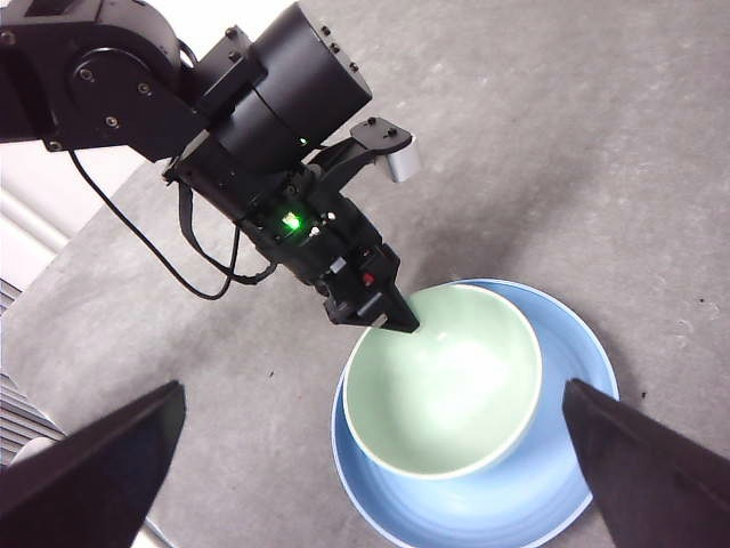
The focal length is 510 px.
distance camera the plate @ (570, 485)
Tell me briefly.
Estimated at 31.5 centimeters.
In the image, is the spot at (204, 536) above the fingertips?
No.
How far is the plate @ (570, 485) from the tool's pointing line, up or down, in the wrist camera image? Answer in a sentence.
Shift 16.3 centimeters down to line up.
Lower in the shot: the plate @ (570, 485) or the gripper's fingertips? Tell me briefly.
In the shot, the plate @ (570, 485) appears lower than the gripper's fingertips.
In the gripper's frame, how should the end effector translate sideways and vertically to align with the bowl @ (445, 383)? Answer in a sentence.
Move the gripper 5.1 centimeters right and 13.8 centimeters down.
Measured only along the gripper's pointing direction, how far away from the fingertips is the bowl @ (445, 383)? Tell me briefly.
21.5 centimeters more.
